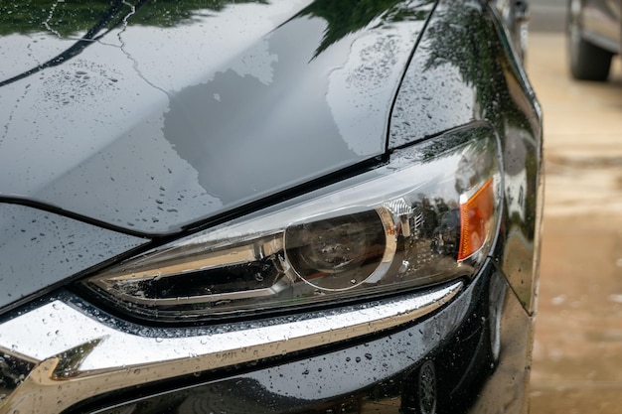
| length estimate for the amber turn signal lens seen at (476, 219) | 0.11 m |
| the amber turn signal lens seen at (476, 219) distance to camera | 1.66 m |
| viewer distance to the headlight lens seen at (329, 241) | 1.59 m |
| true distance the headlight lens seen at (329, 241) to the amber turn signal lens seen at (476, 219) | 0.20 m |
